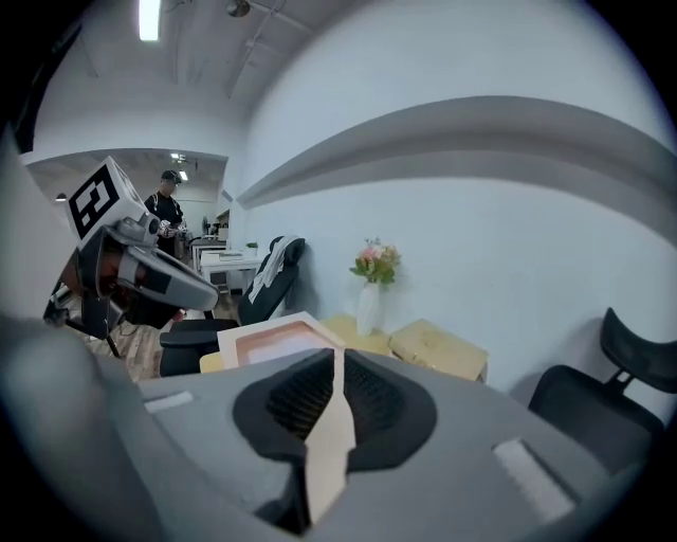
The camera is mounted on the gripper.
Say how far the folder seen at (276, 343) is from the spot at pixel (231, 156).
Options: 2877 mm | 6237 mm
2877 mm

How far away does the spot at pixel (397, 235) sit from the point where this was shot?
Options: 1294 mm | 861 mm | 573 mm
573 mm

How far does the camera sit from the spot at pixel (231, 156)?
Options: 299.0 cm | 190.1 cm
190.1 cm

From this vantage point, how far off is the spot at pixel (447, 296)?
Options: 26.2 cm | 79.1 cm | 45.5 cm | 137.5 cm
45.5 cm

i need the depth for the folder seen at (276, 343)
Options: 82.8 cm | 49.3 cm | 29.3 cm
49.3 cm

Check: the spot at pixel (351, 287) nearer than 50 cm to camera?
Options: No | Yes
No

